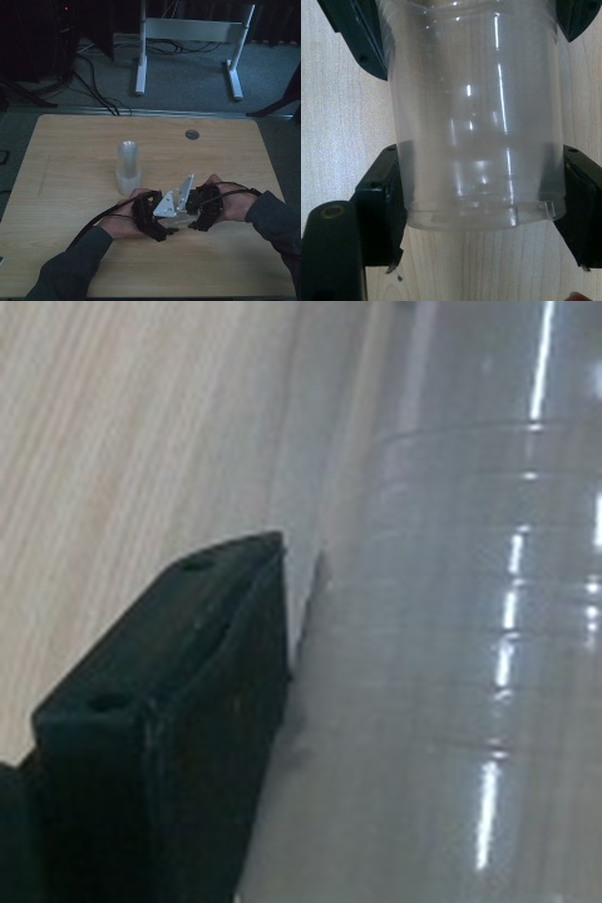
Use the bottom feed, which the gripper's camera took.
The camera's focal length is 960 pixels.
<question>Depth reading at pixel [206, 652], in mm?</question>
<answer>81 millimetres</answer>
<question>From where this photo was taken, how far away is pixel [206, 578], in mm?</question>
<answer>94 millimetres</answer>
<question>I want to know how far pixel [272, 360] is from the camera. In mm, please.</question>
<answer>211 millimetres</answer>
<question>quick q: pixel [550, 484] under 60 millimetres from the cam?</question>
<answer>no</answer>
<question>If I'm looking through this camera, how far away is pixel [484, 418], in mm?</question>
<answer>81 millimetres</answer>
<question>Estimate depth: pixel [166, 666]. In mm, please.</question>
<answer>77 millimetres</answer>
<question>dist pixel [272, 360] to pixel [46, 493], in mm?</question>
<answer>56 millimetres</answer>
